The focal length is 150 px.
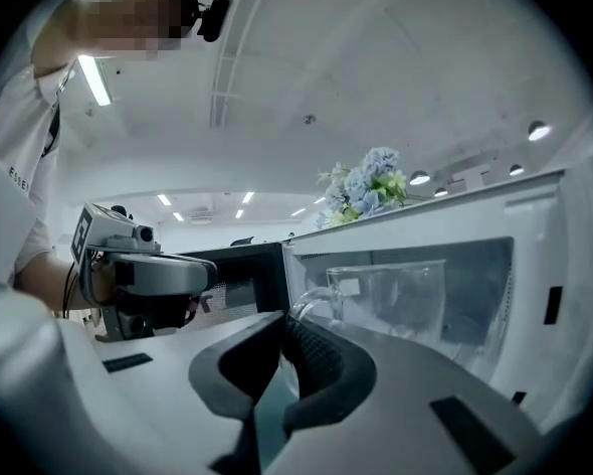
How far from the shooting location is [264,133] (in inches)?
98.29

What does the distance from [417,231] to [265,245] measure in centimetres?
23.3

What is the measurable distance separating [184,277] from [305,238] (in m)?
0.168

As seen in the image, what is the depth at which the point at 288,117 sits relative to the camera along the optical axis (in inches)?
91.73

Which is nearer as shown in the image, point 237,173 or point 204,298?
point 204,298

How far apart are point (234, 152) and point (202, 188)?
884 mm

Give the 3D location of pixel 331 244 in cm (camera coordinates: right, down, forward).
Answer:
(4.3, 0.8, 18.3)

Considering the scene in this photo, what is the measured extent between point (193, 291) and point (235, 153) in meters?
3.025

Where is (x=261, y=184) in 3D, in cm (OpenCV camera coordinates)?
(-69.7, -106.5, 290.9)

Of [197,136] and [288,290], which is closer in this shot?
[288,290]

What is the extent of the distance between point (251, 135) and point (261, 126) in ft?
0.852

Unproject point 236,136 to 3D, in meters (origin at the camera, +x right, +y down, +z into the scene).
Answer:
(-1.080, -1.838, 2.332)

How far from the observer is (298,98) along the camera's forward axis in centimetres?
200.3

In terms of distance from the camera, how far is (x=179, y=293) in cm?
10.3

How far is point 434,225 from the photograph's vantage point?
8.3 centimetres

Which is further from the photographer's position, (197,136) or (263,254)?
(197,136)

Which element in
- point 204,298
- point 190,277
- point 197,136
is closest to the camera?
point 190,277

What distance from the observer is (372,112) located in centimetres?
227.6

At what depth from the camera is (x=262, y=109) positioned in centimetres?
209.4

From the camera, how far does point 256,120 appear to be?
2.272 m

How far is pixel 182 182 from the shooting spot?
2107mm

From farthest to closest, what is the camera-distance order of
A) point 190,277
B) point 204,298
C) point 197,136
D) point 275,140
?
point 275,140 > point 197,136 > point 204,298 > point 190,277

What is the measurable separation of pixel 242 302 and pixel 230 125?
3075 millimetres
